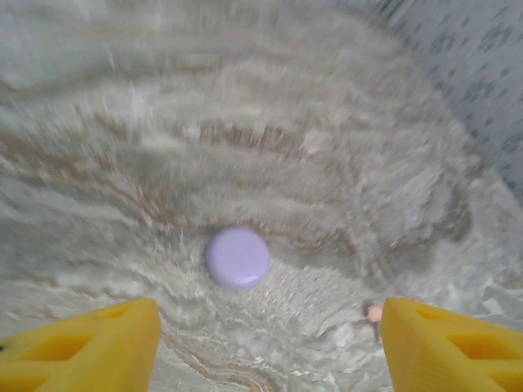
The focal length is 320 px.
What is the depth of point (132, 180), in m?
0.251
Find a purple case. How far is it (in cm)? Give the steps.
Position in the image: (237, 257)
Edges: (227, 228), (247, 287)
Size in the image = sqrt((247 - 227)^2 + (287 - 228)^2) = 62 px
True size ≈ 4.8 cm
Distance = focal length * true size / size in the image = 320 * 4.8 / 62 = 24.8 cm
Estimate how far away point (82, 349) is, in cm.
6.3
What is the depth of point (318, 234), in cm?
31.1
